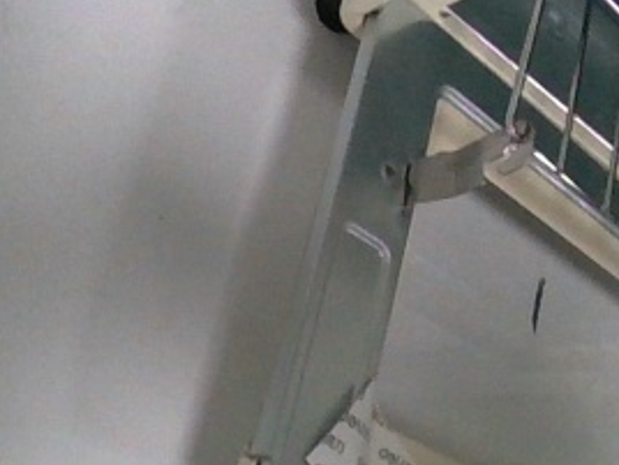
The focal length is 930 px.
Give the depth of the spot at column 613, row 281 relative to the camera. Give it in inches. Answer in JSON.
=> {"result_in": 15.5}
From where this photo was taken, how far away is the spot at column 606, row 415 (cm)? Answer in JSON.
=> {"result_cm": 36.8}
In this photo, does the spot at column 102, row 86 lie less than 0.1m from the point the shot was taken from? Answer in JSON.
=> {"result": false}
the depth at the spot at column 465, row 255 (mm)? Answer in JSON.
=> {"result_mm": 331}
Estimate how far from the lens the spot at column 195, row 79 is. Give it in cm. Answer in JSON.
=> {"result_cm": 26.6}
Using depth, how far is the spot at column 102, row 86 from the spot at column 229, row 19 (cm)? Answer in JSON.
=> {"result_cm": 5.3}
